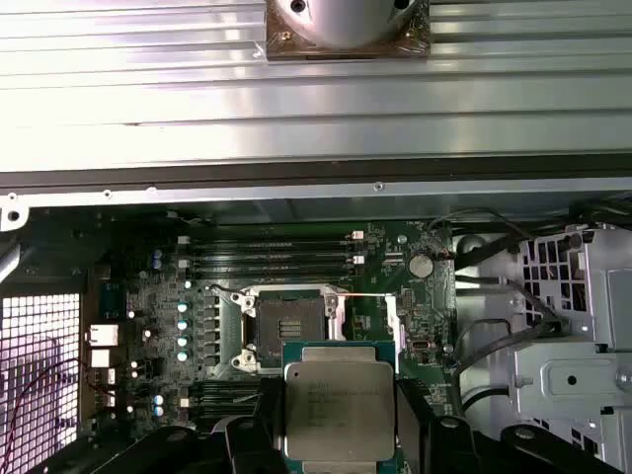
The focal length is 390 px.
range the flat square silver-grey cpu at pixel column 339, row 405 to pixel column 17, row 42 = 18.3 inches
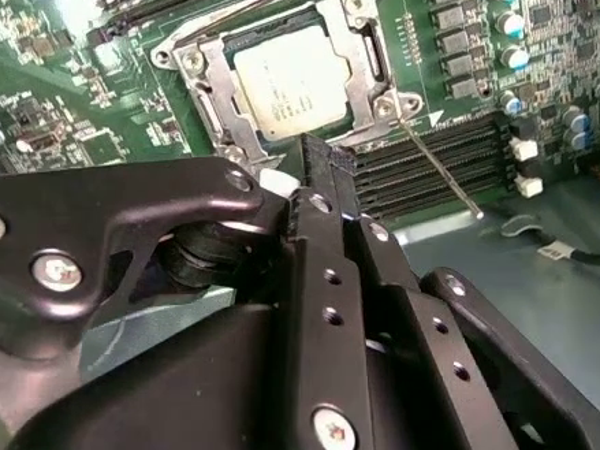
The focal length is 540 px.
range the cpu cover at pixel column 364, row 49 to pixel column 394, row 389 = 6.4 inches
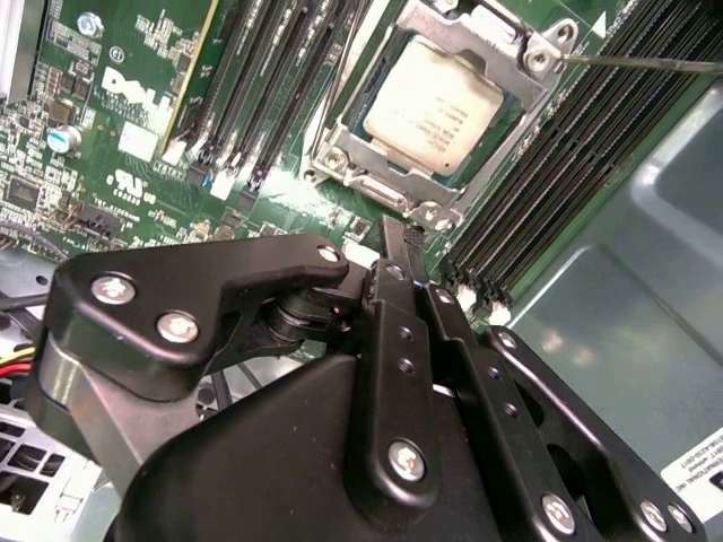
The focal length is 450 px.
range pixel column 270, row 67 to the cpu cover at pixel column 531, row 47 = 3.7 inches
